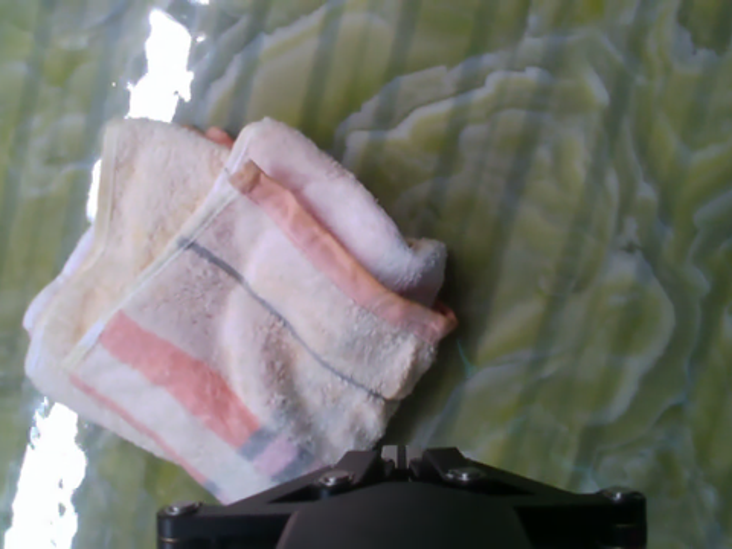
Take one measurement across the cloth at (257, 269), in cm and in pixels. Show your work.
Actual span ~ 18.5 cm
Edge pixels: (146, 449), (327, 157)
Span in the image = sqrt((327 - 146)**2 + (449 - 157)**2) = 344 px
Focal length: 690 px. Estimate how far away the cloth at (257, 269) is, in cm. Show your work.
Depth = focal length * actual span / span in the image = 690 * 18.5 / 344 = 37.1 cm
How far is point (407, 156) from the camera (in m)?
0.379
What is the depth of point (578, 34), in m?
0.364
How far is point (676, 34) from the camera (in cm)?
35.9
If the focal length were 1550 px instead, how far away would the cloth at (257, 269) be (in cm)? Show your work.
Depth = focal length * actual span / span in the image = 1550 * 18.5 / 344 = 83.4 cm
